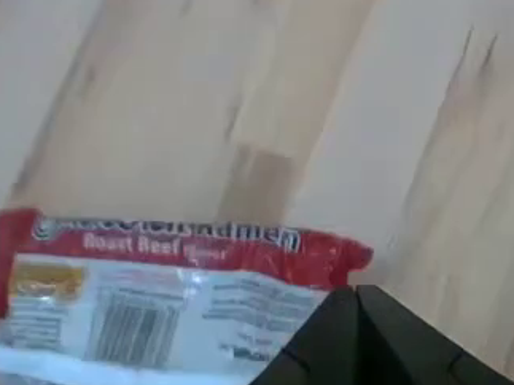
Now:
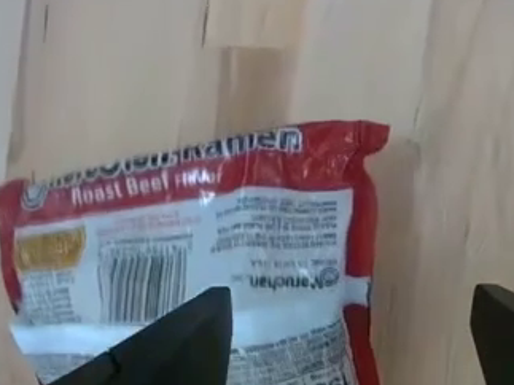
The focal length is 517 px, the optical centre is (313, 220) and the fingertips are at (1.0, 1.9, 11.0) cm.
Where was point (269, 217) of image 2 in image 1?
[259, 300]
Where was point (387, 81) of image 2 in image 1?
[373, 209]
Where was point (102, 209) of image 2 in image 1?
[110, 256]
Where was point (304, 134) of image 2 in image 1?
[302, 238]
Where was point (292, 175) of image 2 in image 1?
[285, 270]
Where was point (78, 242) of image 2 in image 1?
[79, 280]
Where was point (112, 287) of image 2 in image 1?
[104, 327]
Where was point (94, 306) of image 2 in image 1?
[82, 340]
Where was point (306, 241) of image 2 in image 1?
[285, 326]
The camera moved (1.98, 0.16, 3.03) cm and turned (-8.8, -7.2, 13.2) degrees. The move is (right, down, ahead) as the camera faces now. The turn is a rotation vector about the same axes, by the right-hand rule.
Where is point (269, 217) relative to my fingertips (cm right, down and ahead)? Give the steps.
Same point in image 1: (259, 300)
Lens distortion: small
Without the rotation = (259, 300) rotated by (8.8, 7.2, -13.2) degrees = (334, 223)
Shift in x = 334 - 269 = 65 px
Pixels from centre = 334 - 313 = 21 px
Depth = (focal length · move right - pixels from centre · move ahead) / shift = (517 · 1.98 - 21 · 3.03) / 65 = (1023.66 - 63.63) / 65 = 960.03 / 65 = 14.8 cm
Right of the camera = (x - centre x) · depth / focal length = (269 - 313) · 14.8 / 517 = -1.3 cm
Down from the camera = (y - centre y) · depth / focal length = (217 - 220) · 14.8 / 517 = -0.1 cm
From the fingertips = (right, down, depth) - fingertips = (-1.3, -0.1, 14.8) - (1.0, 1.9, 11.0) = (-2.3, -2.0, 3.8) cm
Would the fingertips close on that exact spot? no
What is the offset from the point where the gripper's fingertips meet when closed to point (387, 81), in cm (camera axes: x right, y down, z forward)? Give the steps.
Same point in image 1: (373, 209)
Lens distortion: small
Without the rotation = (373, 209) rotated by (8.8, 7.2, -13.2) degrees = (428, 106)
Shift in x = 428 - 387 = 41 px
Pixels from centre = 428 - 313 = 115 px
Depth = (focal length · move right - pixels from centre · move ahead) / shift = (517 · 1.98 - 115 · 3.03) / 41 = (1023.66 - 348.45) / 41 = 675.21 / 41 = 16.5 cm
Right of the camera = (x - centre x) · depth / focal length = (387 - 313) · 16.5 / 517 = 2.4 cm
Down from the camera = (y - centre y) · depth / focal length = (81 - 220) · 16.5 / 517 = -4.4 cm
From the fingertips = (right, down, depth) - fingertips = (2.4, -4.4, 16.5) - (1.0, 1.9, 11.0) = (1.4, -6.3, 5.5) cm
Would the fingertips close on that exact spot? no
